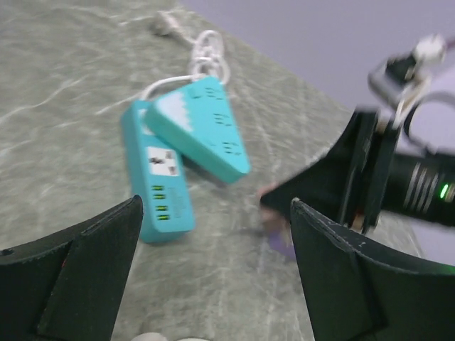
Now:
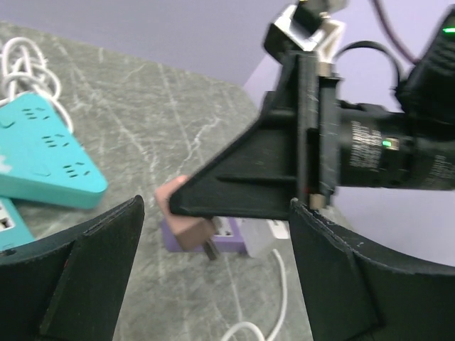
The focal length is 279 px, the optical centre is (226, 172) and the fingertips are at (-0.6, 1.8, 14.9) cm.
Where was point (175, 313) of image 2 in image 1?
[263, 303]
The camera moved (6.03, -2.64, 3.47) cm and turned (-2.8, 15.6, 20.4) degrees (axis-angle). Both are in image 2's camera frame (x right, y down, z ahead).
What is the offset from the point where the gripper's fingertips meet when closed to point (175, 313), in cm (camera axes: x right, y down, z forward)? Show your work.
Same point in image 1: (263, 303)
Lens distortion: small
With the camera's turn undone = (263, 303) rotated by (2.8, -15.6, -20.4) degrees = (228, 278)
Disparity in x = 228 - 175 = 53 px
Pixels from centre = 228 - 226 = 2 px
Depth = (focal length × move right - pixels from centre × move ahead) / disparity = (279 × 6.03 - 2 × 3.47) / 53 = (1682.37 - 6.94) / 53 = 1675.43 / 53 = 31.6 cm
Right of the camera ≈ -5.8 cm
Down from the camera ≈ 16.2 cm
Offset = (right, down, depth) - fingertips = (-5.8, 16.2, 31.6) - (-0.6, 1.8, 14.9) = (-5.2, 14.4, 16.7) cm
Would the fingertips close on that exact spot? no
